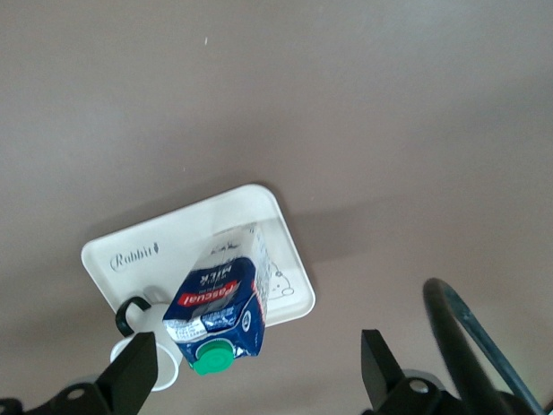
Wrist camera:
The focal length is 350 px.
[request] Let me check the distance from the surface at [302, 116] to the surface at [75, 44].
A: 28.8cm
B: 16.3cm
C: 9.2cm
[reply] A
[request] Does the camera see the surface at [25, 374] at a greater distance than the surface at [285, 150]?
A: No
B: Yes
[reply] B
[request] Work out how far the surface at [302, 116] is from the camera's viewpoint.
A: 43.3cm
B: 67.4cm
[reply] A
[request] What is the distance between the surface at [25, 374] and the surface at [266, 185], measured point to point?
A: 104.5cm
B: 191.3cm
C: 350.3cm
D: 57.1cm
[reply] D
[request] Please estimate how far the surface at [142, 83] lies from the surface at [48, 73].
A: 12.0cm
B: 6.8cm
[reply] A
[request] Please report the distance between the lens and the surface at [266, 185].
A: 78.8cm
B: 46.8cm
C: 27.8cm
[reply] B
[request] Range to the surface at [75, 44]?
A: 42.1cm
B: 85.0cm
[reply] A
